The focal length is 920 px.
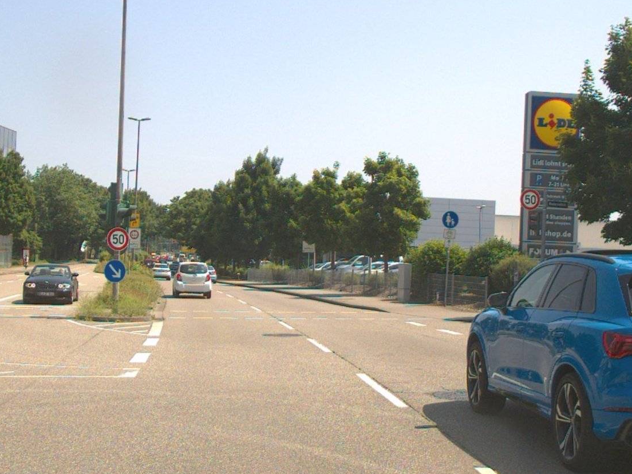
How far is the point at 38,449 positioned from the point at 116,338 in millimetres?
10882

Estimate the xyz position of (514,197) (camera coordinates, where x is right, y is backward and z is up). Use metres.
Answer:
(5.75, -27.50, 1.10)

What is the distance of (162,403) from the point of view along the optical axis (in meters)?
9.71

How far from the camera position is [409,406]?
387 inches

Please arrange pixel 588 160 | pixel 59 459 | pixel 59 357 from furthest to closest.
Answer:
pixel 588 160, pixel 59 357, pixel 59 459

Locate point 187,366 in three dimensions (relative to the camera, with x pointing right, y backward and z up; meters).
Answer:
(-1.84, -13.13, -1.78)

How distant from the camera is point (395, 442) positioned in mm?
7786

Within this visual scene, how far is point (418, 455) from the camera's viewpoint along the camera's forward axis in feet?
24.3

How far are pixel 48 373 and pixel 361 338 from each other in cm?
779

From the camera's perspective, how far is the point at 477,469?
6.90 m

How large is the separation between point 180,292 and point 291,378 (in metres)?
27.7

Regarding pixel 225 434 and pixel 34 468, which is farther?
pixel 225 434

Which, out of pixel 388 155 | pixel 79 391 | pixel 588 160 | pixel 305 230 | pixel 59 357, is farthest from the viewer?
pixel 305 230

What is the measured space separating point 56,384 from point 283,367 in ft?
11.4

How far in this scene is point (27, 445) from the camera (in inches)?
294

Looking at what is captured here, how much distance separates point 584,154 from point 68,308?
1585 centimetres

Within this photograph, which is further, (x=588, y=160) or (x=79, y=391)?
(x=588, y=160)

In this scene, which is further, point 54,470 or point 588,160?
point 588,160

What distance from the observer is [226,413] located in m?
9.16

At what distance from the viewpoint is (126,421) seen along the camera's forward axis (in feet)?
28.2

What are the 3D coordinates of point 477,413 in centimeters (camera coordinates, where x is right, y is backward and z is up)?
(163, -945, -170)

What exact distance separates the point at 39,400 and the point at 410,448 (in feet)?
14.3

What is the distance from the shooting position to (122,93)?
24.6 m
